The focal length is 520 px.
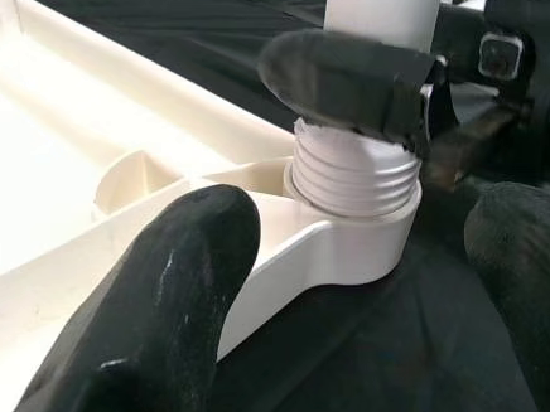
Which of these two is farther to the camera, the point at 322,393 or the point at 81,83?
the point at 81,83

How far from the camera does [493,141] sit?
0.14 metres

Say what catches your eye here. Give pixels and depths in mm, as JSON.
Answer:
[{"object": "corner socket", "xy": [352, 222], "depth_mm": 179}]

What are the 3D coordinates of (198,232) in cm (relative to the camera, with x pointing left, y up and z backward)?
(1.1, -0.4, -7.7)

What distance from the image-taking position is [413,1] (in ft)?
0.46

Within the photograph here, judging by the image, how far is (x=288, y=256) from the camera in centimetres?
17.0

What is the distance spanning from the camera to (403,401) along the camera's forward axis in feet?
0.51

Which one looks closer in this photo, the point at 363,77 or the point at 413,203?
the point at 363,77

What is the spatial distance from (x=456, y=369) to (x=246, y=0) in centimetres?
38.0

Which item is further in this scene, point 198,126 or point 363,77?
point 198,126

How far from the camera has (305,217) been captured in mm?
183

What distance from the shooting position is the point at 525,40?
127mm

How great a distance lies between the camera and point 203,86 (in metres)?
0.30

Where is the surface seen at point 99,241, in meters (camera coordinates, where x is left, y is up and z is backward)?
(0.055, -0.011, -0.167)

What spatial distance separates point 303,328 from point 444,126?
0.284 ft

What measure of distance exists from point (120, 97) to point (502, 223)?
0.747 feet

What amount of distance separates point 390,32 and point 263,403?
11.8cm

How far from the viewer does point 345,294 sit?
7.50 inches
